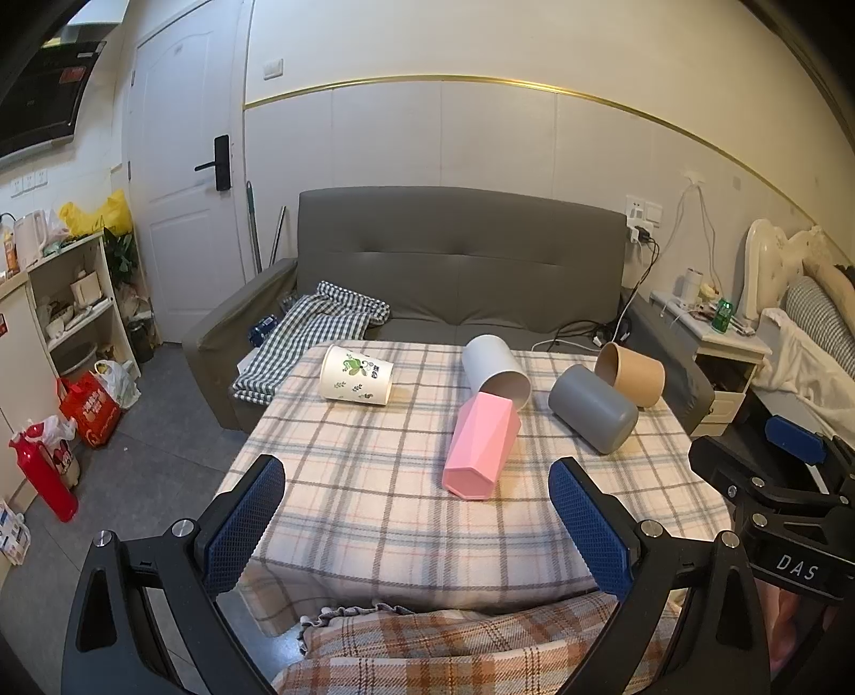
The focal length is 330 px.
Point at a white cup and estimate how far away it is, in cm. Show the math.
Pixel: (357, 377)
Edges: (320, 370), (390, 379)
Size in the image = √((390 - 320)² + (379 - 370)²) = 71 px
Actual size ≈ 8.4 cm
Depth = focal length · actual size / size in the image = 330 · 8.4 / 71 = 39.0 cm
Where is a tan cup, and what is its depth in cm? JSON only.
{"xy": [636, 375], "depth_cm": 37.0}
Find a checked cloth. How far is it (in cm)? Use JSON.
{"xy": [280, 348], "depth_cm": 85.5}
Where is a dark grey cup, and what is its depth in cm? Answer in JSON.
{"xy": [601, 414], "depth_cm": 32.2}
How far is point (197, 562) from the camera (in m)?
0.056
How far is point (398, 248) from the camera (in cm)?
104.1
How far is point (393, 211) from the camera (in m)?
0.998
